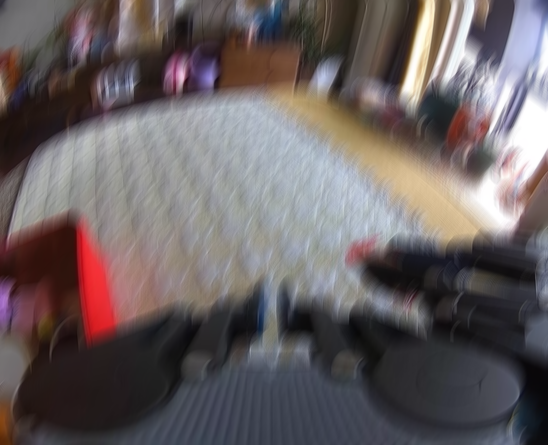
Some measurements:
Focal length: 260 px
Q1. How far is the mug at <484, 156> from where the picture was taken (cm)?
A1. From the look of it, the mug at <484, 156> is 46.7 cm from the camera.

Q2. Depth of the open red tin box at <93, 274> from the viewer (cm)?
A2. The distance from the camera to the open red tin box at <93, 274> is 16.2 cm.

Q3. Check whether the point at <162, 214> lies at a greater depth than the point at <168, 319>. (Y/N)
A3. Y.

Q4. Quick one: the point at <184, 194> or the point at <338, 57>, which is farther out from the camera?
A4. From the camera's viewpoint, the farther of the point at <338, 57> and the point at <184, 194> is the point at <338, 57>.

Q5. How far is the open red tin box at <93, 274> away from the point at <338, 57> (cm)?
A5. A straight line from the open red tin box at <93, 274> to the point at <338, 57> would be 189.2 cm long.

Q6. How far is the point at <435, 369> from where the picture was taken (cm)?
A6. From where the picture was taken, the point at <435, 369> is about 5.0 cm away.

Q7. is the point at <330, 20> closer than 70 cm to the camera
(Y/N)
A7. N.

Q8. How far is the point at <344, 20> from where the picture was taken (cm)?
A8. The z-distance from the camera to the point at <344, 20> is 129.2 cm.

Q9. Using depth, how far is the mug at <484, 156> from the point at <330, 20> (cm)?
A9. The straight-line distance between the mug at <484, 156> and the point at <330, 20> is 147.0 cm.

